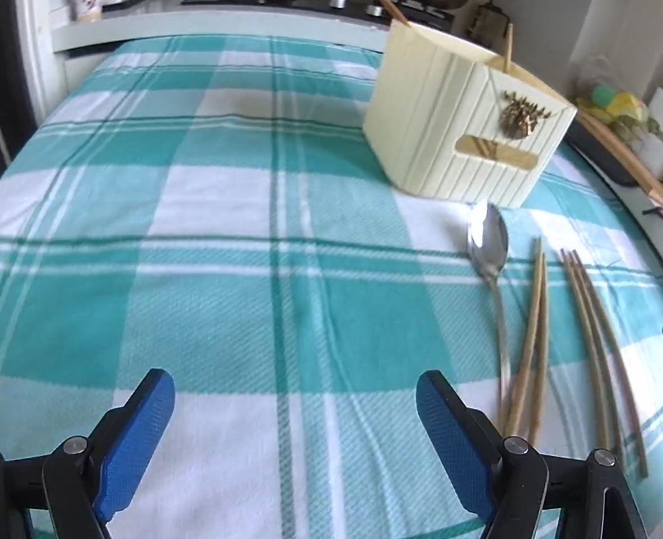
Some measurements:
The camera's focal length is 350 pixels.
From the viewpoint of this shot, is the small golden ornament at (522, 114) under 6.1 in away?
no

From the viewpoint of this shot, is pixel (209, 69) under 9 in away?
no

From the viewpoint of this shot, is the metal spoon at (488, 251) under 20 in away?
yes

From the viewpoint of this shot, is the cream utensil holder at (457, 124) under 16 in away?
yes

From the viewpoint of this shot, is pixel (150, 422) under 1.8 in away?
no

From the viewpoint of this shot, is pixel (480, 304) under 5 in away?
no

